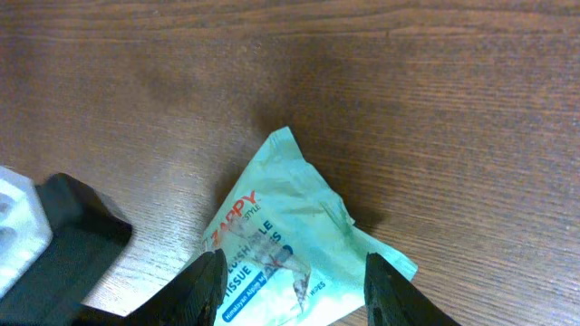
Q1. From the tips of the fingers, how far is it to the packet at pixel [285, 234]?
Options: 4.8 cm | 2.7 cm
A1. 2.7 cm

